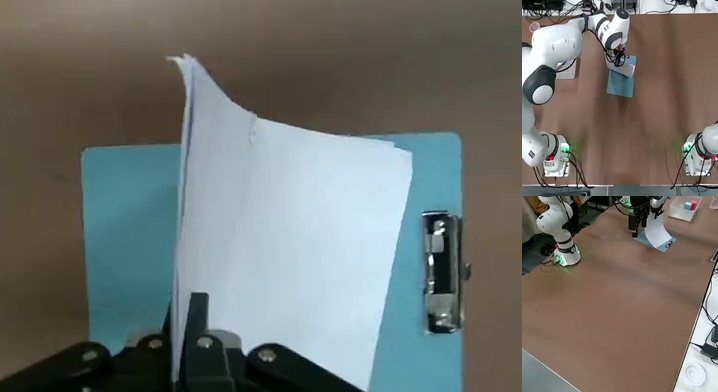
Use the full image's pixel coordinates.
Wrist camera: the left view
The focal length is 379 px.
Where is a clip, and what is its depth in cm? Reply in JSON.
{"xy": [443, 274], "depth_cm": 29.4}
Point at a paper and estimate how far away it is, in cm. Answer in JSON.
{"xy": [288, 254], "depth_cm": 28.2}
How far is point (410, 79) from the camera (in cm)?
29.6
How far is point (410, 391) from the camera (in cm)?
30.4
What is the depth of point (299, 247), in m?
0.284
